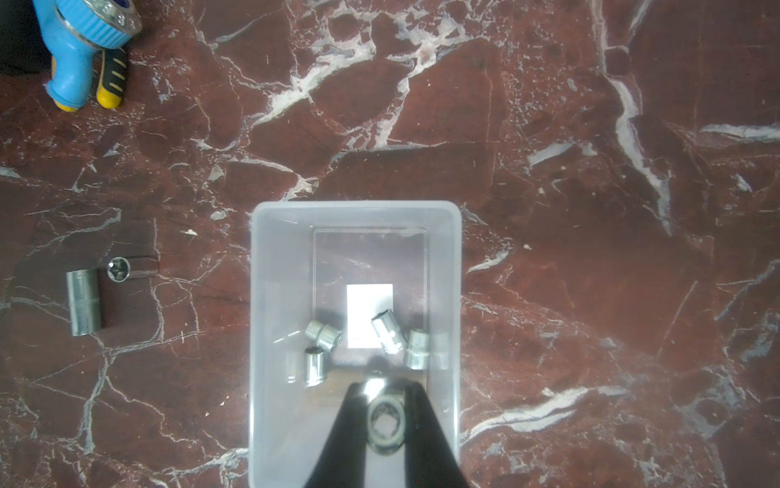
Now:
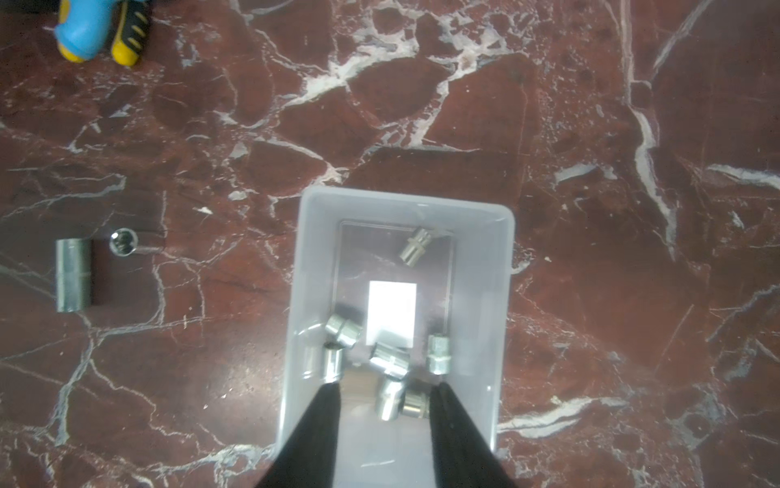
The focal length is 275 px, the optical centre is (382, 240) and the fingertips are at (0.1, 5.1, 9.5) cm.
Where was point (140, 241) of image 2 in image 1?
[135, 267]
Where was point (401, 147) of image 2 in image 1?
[367, 150]
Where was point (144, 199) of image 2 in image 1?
[138, 228]
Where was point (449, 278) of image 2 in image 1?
[425, 275]
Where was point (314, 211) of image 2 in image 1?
[269, 226]
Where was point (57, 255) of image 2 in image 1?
[68, 286]
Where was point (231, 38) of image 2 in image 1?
[200, 68]
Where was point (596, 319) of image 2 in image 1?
[585, 305]
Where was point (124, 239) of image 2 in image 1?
[123, 266]
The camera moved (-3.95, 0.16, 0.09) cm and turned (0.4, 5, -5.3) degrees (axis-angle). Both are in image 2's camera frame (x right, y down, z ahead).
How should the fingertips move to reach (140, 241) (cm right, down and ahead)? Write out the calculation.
In image 1: (135, 267)
Lens distortion: small
Without the rotation = (135, 267) rotated by (-0.4, -5, 5.3) degrees = (86, 245)
Disparity in x = 86 - 140 = -54 px
Pixels from centre = 86 - 382 = -296 px
Depth = (focal length * move right - pixels from centre * move ahead) / disparity = (275 * (-3.95) - (-296) * 0.09) / (-54) = (-1086.25 - (-26.64)) / (-54) = -1059.61 / (-54) = 19.6 cm
Right of the camera = (x - centre x) * depth / focal length = (140 - 382) * 19.6 / 275 = -17.2 cm
Down from the camera = (y - centre y) * depth / focal length = (241 - 240) * 19.6 / 275 = 0.1 cm
From the fingertips = (right, down, depth) - fingertips = (-17.2, 0.1, 19.6) - (0.1, 5.1, 9.5) = (-17.3, -5.0, 10.1) cm
Is that point where the fingertips would close? no
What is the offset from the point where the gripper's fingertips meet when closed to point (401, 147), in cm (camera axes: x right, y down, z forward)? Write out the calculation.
In image 1: (367, 150)
Lens distortion: small
Without the rotation = (367, 150) rotated by (-0.4, -5, 5.3) degrees = (351, 149)
Disparity in x = 351 - 401 = -50 px
Pixels from centre = 351 - 382 = -31 px
Depth = (focal length * move right - pixels from centre * move ahead) / disparity = (275 * (-3.95) - (-31) * 0.09) / (-50) = (-1086.25 - (-2.79)) / (-50) = -1083.46 / (-50) = 21.7 cm
Right of the camera ≈ 1.5 cm
Down from the camera ≈ -6.9 cm
From the fingertips = (right, down, depth) - fingertips = (1.5, -6.9, 21.7) - (0.1, 5.1, 9.5) = (1.4, -12.0, 12.2) cm
Is that point where the fingertips would close? no
